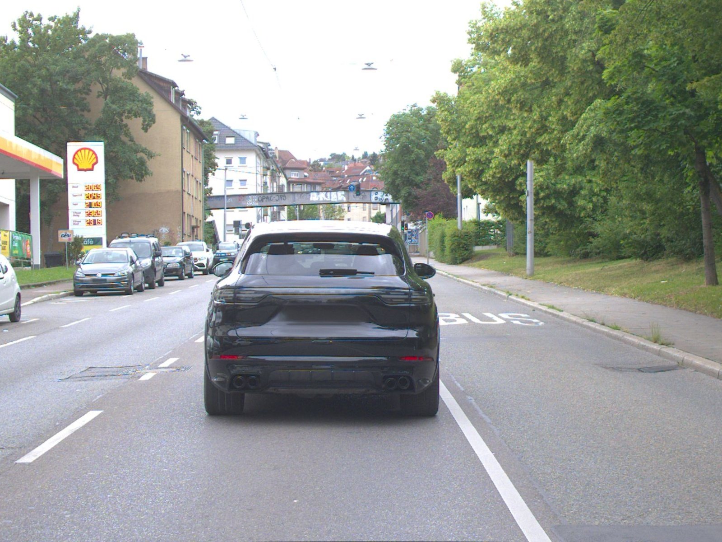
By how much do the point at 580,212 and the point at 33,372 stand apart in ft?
135

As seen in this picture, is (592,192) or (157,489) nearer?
(157,489)

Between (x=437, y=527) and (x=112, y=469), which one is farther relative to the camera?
(x=112, y=469)

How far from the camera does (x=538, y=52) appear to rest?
4259 centimetres

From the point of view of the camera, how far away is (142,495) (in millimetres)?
9102

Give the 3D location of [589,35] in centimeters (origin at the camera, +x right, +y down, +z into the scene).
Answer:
(555, -568, 3758)

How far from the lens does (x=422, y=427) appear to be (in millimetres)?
12471

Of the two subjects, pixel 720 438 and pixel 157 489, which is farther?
pixel 720 438

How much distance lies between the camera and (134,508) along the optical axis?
8747 mm

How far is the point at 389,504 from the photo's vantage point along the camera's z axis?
29.6ft

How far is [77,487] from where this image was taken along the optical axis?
944cm

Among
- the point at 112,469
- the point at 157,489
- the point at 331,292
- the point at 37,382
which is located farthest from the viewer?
the point at 37,382

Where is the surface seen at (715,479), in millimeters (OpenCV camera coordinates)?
(2265, 1325, 9873)

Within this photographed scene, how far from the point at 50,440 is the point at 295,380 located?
1.90 meters

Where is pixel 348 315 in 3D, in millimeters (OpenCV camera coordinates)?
(-96, 344, 11949)

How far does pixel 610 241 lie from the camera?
52725 millimetres

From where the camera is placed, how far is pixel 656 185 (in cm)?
4137

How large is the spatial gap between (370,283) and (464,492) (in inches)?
114

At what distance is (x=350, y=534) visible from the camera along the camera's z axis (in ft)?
26.4

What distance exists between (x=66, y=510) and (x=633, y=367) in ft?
37.0

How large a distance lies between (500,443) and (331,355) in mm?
1483

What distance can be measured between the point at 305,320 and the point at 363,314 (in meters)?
0.45

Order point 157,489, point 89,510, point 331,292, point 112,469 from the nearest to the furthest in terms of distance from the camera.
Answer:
point 89,510
point 157,489
point 112,469
point 331,292
